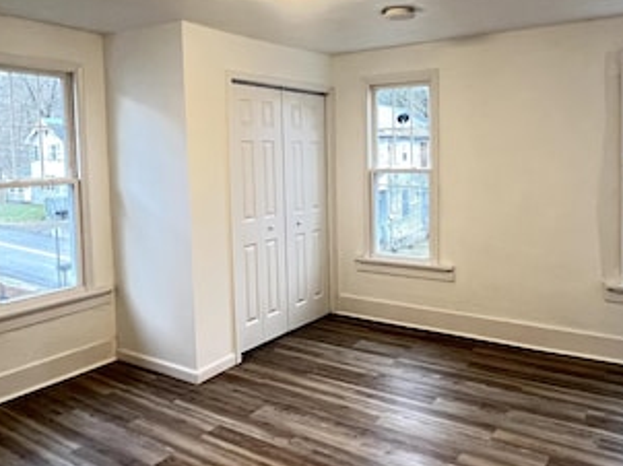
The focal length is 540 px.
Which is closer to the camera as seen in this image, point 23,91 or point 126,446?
point 126,446

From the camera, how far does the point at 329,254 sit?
5.04 metres

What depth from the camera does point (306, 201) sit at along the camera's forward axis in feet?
15.4

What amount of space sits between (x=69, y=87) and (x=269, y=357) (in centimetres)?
240

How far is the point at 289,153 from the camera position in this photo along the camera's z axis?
4.48 m

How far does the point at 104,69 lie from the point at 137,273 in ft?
4.89

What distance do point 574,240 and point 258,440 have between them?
248cm

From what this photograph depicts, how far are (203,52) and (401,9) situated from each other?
135 centimetres

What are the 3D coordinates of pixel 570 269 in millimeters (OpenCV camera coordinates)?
(1869, 249, 3761)

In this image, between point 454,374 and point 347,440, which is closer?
point 347,440

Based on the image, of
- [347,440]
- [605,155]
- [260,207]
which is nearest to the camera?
[347,440]

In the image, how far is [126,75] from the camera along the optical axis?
151 inches

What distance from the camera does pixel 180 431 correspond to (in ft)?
10.4

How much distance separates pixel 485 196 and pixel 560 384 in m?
1.43

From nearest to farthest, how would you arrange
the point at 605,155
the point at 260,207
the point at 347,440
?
the point at 347,440 < the point at 605,155 < the point at 260,207

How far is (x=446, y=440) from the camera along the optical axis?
9.49ft

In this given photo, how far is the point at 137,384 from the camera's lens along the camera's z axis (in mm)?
3828

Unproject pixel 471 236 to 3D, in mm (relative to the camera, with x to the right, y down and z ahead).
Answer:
(1282, 11, 4201)

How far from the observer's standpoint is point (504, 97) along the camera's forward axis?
3.87 meters

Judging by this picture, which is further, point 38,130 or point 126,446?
point 38,130

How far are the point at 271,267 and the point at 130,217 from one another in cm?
113

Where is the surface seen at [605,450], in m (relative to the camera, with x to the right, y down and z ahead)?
(1.48, 1.07, 2.68)

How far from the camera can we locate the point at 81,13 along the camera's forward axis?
333 centimetres
